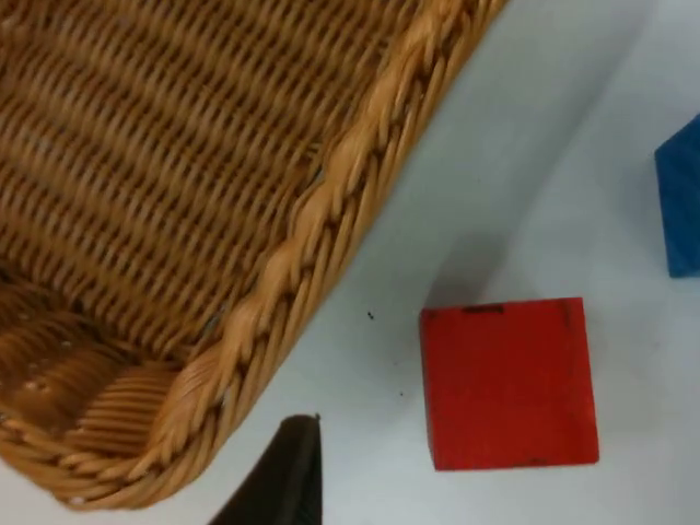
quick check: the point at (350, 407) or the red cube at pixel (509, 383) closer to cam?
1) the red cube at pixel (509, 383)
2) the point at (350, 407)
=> 1
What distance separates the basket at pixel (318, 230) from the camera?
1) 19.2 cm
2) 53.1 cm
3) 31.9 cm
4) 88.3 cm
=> 1
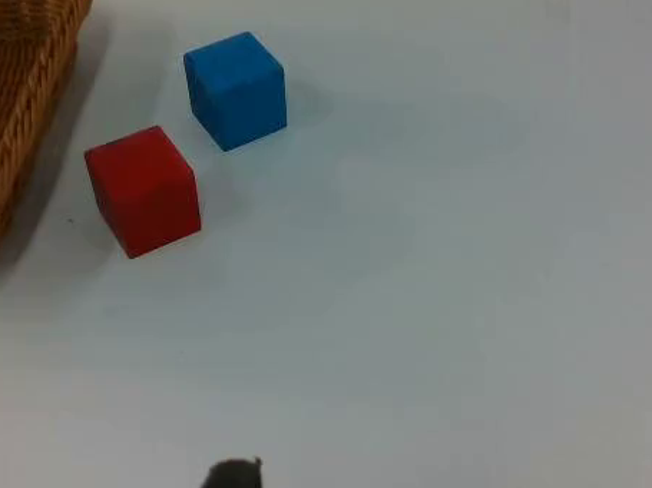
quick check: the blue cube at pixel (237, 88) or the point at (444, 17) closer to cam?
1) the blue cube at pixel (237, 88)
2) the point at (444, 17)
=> 1
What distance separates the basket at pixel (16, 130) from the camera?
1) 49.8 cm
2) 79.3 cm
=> 1
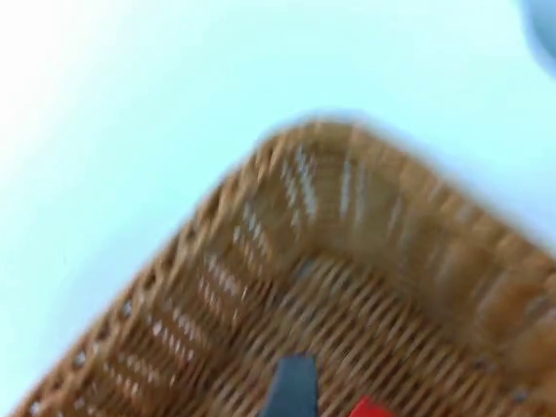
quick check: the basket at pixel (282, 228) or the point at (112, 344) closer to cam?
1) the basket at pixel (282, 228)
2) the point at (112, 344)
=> 2
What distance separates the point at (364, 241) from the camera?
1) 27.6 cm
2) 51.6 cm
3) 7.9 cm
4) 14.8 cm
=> 1
